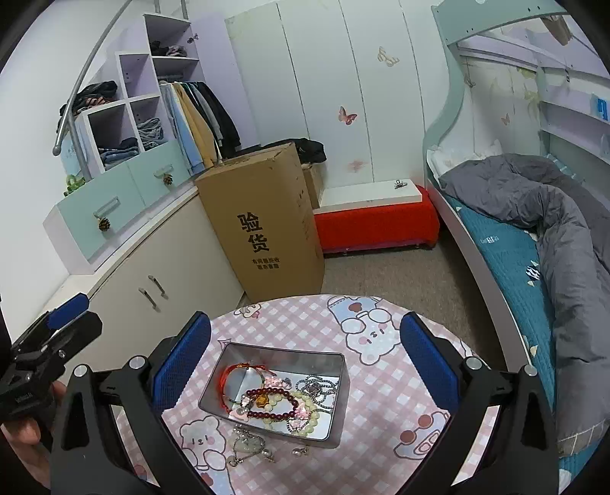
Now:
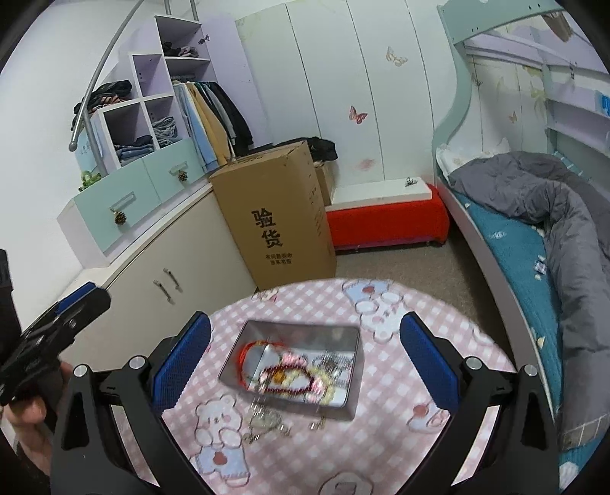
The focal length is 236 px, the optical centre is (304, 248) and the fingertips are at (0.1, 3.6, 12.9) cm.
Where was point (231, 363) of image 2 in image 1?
[212, 385]
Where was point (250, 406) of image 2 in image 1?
[233, 429]
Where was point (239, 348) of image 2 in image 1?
[219, 371]
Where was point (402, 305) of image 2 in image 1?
[390, 325]
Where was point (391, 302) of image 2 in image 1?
[379, 321]
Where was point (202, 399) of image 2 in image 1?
[186, 419]
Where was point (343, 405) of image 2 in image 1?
[326, 436]
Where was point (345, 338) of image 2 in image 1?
[330, 362]
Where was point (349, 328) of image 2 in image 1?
[333, 355]
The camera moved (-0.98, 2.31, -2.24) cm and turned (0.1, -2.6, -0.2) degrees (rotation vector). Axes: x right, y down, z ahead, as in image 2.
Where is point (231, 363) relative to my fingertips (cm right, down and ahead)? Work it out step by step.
Match in image 1: (212, 385)
Lens distortion: too large to triangulate
Depth by eye ~ 24.0 cm
Right of the camera ~ -8.4 cm
Down from the camera ~ 13.3 cm
From the fingertips = (right, down, depth) - fingertips = (-8.4, 13.3, 24.0) - (0.1, 3.6, 12.9) = (-8.5, 9.7, 11.1) cm
If I closed now, would that point be between the fingertips? no
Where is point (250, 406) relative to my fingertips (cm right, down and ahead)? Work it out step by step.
Match in image 1: (233, 429)
Lens distortion: too large to triangulate
Depth by eye ~ 24.1 cm
Right of the camera ~ -6.8 cm
Down from the camera ~ 19.8 cm
From the fingertips = (right, down, depth) - fingertips = (-6.8, 19.8, 24.1) - (0.1, 3.6, 12.9) = (-6.9, 16.2, 11.2) cm
If I closed now, would that point be between the fingertips? no
